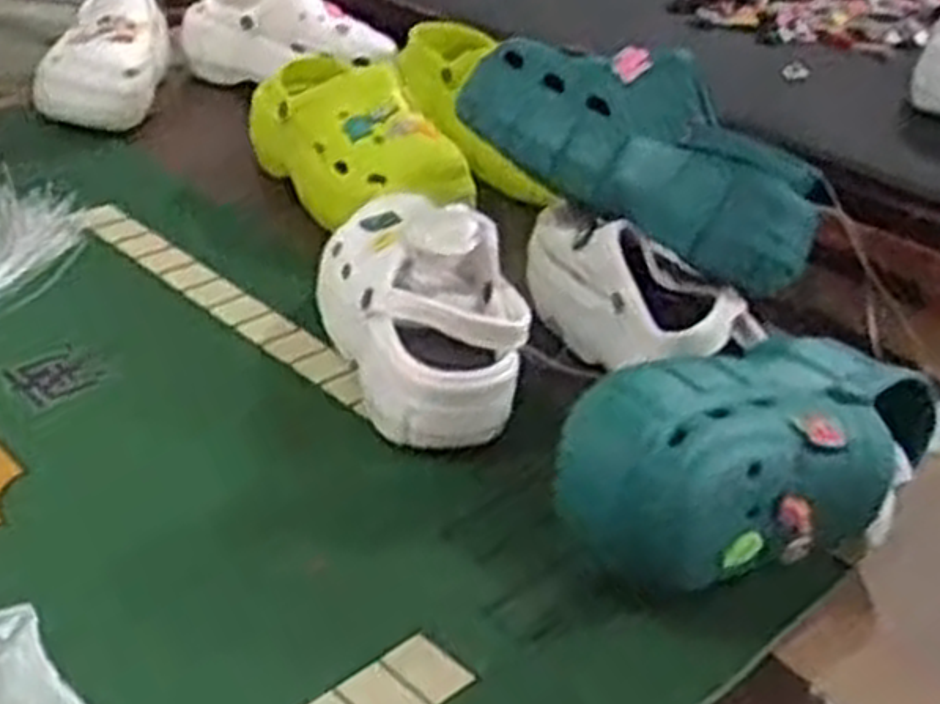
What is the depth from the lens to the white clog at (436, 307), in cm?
84.5
